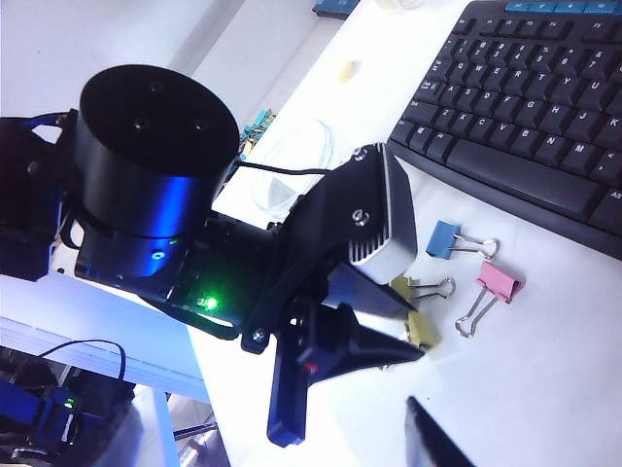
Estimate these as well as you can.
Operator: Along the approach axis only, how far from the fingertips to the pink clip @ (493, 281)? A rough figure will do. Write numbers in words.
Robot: Sixteen centimetres
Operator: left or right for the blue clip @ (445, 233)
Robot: Right
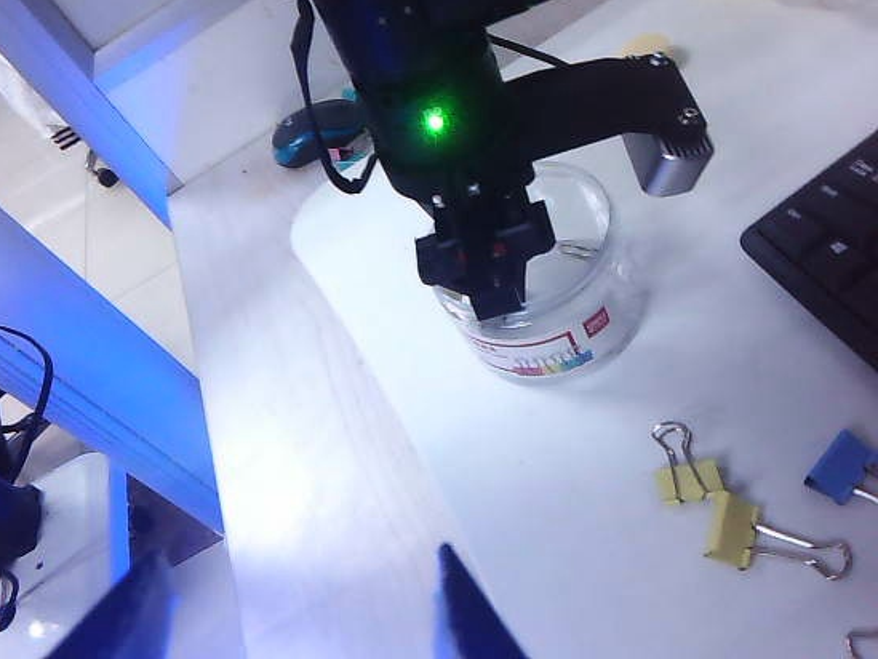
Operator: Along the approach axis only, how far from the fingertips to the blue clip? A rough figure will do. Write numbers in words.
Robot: Fifteen centimetres
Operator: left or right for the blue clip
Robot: Right
